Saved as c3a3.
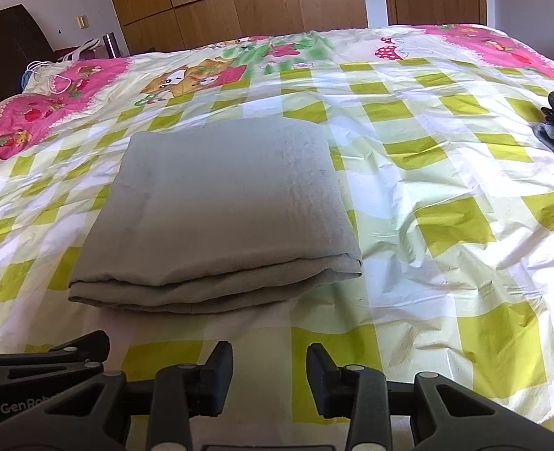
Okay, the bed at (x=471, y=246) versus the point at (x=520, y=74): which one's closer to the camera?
the bed at (x=471, y=246)
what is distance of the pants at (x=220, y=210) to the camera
24.7 centimetres
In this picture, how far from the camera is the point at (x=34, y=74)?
104.7 centimetres
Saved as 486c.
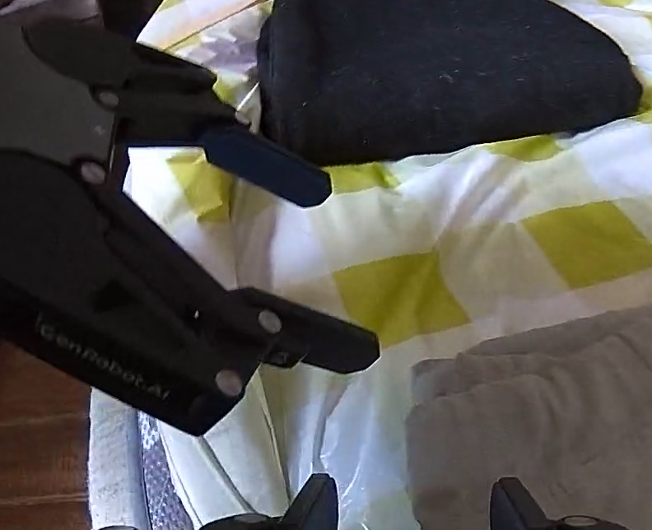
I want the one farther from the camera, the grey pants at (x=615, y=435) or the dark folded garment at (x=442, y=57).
the dark folded garment
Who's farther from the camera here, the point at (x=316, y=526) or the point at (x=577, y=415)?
the point at (x=577, y=415)
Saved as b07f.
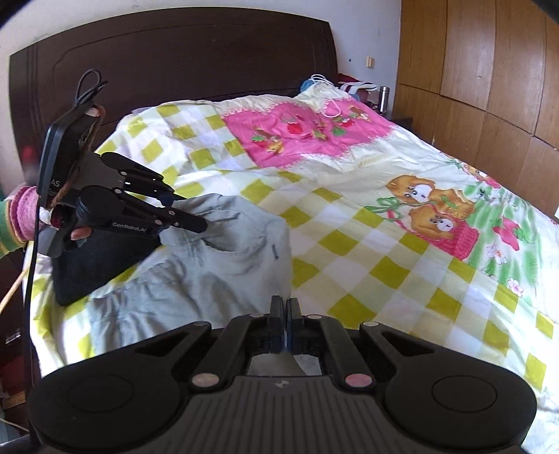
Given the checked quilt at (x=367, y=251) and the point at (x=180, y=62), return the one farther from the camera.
the point at (x=180, y=62)
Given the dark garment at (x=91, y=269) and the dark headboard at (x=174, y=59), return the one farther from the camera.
the dark headboard
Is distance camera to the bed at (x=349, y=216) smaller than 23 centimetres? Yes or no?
no
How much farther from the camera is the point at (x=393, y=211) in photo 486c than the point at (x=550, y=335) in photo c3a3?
15.6 centimetres
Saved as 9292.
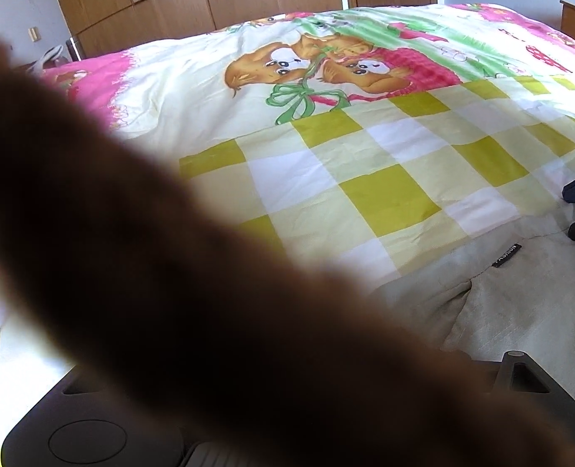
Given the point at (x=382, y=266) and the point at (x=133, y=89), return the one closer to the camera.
the point at (x=382, y=266)
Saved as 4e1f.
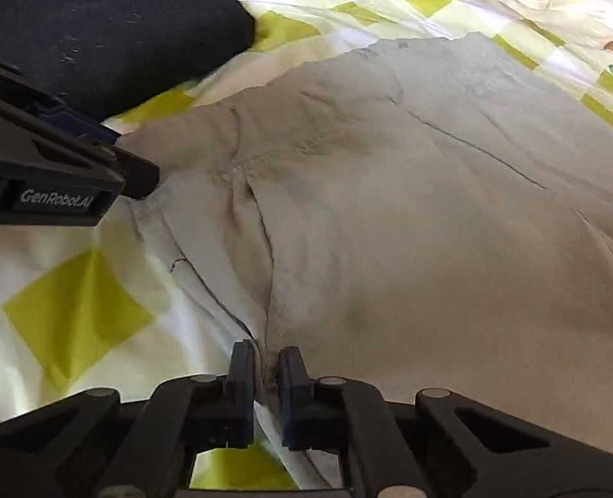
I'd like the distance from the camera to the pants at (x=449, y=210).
19.8 centimetres
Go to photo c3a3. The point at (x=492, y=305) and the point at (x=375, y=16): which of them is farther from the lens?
the point at (x=375, y=16)
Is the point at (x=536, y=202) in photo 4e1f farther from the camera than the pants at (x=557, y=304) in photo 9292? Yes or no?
yes
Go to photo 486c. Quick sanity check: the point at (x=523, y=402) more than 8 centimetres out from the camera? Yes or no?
yes
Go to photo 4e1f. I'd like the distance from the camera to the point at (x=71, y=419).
7.5 centimetres
